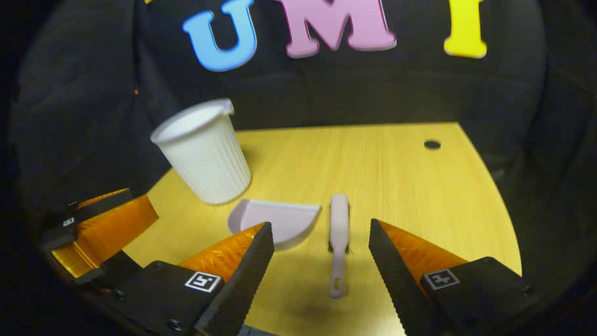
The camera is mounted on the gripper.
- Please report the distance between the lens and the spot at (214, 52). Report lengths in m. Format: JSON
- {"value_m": 0.386}
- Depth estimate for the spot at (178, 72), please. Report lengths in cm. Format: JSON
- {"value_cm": 44.6}
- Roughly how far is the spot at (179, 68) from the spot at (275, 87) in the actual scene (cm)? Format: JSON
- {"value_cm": 28.3}
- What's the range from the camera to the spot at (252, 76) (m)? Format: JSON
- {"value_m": 0.425}
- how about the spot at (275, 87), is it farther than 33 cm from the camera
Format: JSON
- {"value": true}
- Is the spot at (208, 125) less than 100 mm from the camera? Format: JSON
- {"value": false}
